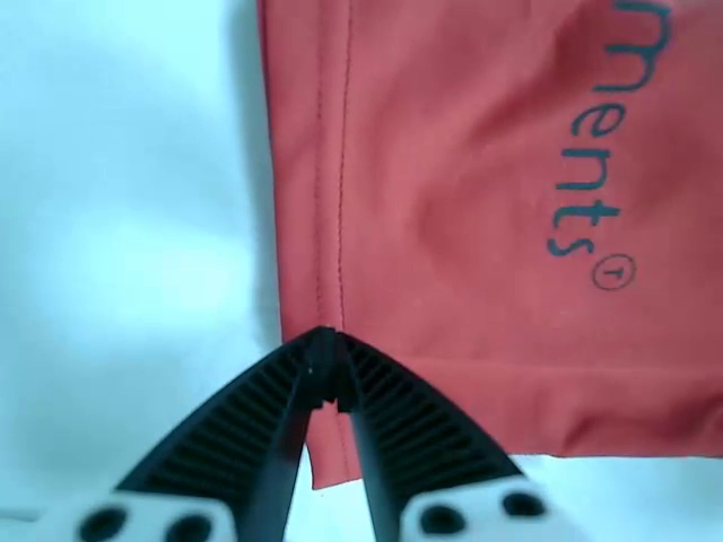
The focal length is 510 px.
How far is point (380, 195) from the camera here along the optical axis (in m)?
0.133

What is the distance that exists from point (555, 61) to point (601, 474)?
0.145 m

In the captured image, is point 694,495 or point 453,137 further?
point 694,495

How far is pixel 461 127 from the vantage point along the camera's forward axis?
4.93 inches

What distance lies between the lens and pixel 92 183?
0.446ft

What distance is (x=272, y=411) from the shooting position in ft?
0.328

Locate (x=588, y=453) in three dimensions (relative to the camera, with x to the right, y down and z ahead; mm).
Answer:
(76, 61, 172)

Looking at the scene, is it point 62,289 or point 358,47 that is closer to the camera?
point 358,47

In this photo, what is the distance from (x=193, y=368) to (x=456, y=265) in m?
0.089

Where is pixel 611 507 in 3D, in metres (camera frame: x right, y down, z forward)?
(0.095, 0.089, 0.193)

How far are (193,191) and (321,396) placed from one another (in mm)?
65

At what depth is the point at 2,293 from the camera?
0.150 metres

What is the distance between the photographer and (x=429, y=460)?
8.8cm

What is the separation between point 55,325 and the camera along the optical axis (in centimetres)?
15.5

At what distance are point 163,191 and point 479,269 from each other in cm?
8.9

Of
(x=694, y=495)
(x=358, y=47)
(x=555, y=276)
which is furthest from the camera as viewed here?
(x=694, y=495)

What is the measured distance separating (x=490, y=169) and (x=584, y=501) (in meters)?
0.137

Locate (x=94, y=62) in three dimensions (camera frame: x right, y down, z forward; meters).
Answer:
(-0.064, -0.050, 0.123)

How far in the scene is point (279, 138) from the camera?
126 millimetres

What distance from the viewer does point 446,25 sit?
0.381 ft

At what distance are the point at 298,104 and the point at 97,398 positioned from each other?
11.7cm

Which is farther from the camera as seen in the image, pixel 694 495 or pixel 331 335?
pixel 694 495

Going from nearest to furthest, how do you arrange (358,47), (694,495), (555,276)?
(358,47) → (555,276) → (694,495)
